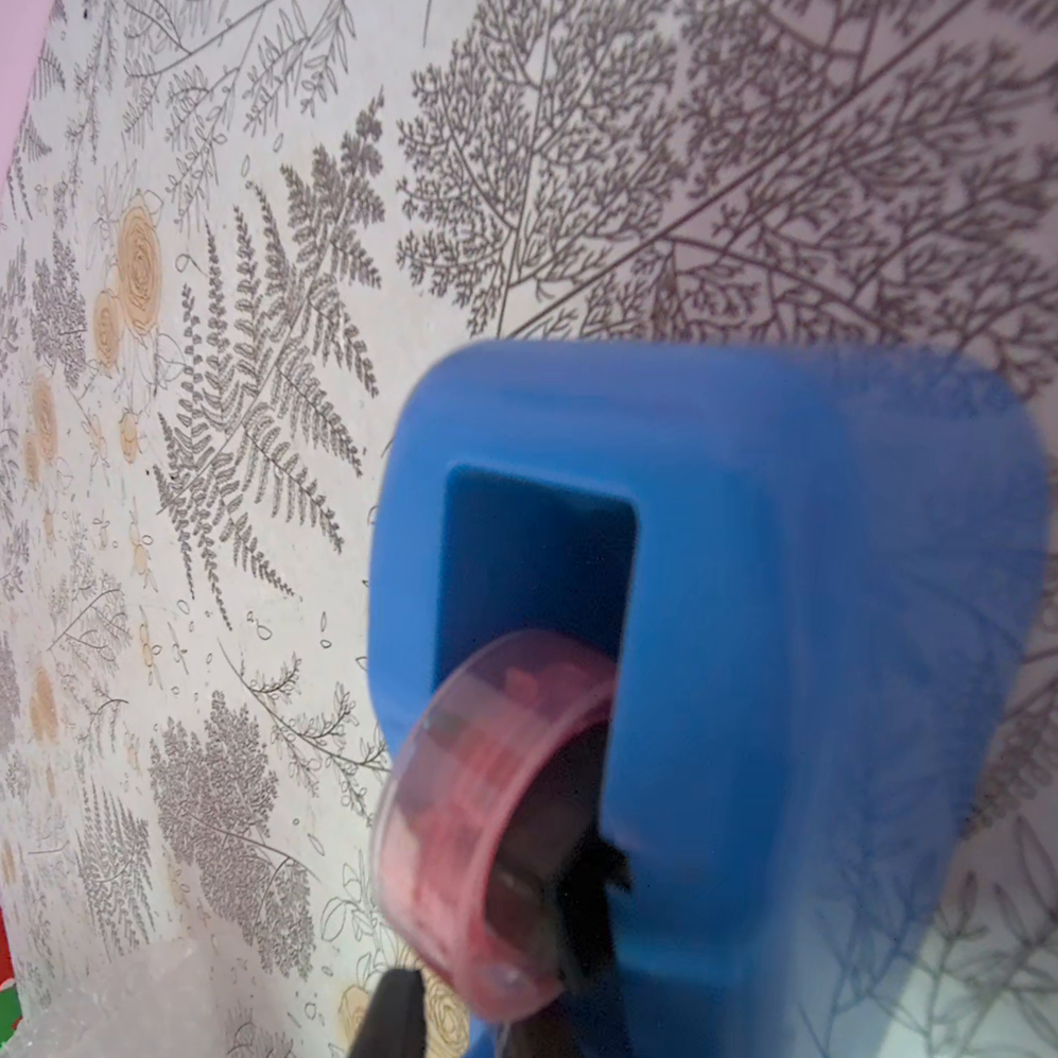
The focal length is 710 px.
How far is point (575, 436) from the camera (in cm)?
6.1
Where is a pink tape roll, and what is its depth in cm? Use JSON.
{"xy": [477, 824], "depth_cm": 6.5}
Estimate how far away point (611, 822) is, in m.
0.06
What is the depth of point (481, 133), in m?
0.13
